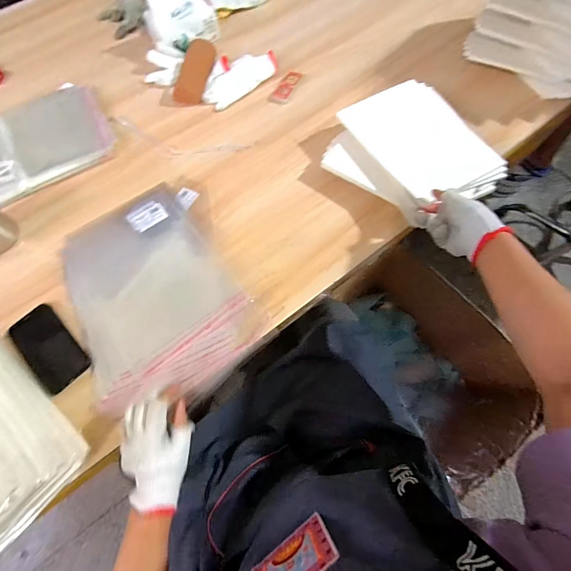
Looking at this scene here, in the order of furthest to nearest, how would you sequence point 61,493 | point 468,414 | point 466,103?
point 468,414 > point 466,103 > point 61,493

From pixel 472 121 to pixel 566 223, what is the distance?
1181 millimetres

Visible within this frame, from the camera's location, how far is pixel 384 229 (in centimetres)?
59.4

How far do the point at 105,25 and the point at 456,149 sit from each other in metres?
0.93

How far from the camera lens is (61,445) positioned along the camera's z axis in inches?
16.64

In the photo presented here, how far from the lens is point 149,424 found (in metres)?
0.40

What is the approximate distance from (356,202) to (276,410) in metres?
0.43

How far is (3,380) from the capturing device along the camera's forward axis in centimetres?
42.9

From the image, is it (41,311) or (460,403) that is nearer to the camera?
(41,311)

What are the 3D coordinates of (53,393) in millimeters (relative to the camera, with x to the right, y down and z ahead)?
(-359, 168, 498)

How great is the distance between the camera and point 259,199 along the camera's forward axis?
63.1 centimetres

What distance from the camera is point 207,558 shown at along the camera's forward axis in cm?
47.3

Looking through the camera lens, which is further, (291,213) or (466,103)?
(466,103)

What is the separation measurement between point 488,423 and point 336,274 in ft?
2.76

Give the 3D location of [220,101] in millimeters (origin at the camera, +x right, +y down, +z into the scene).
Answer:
(-146, -416, 727)

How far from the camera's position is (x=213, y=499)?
51.7 centimetres

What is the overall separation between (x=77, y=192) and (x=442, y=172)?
70.5 cm

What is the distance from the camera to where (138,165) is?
66.6 centimetres

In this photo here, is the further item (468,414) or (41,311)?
(468,414)

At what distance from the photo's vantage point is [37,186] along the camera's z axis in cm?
63.6

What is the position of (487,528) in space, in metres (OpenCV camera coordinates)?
(0.141, 0.169, 0.224)

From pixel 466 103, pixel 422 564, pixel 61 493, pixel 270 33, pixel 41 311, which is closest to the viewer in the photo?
pixel 422 564

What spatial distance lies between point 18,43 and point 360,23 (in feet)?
2.98
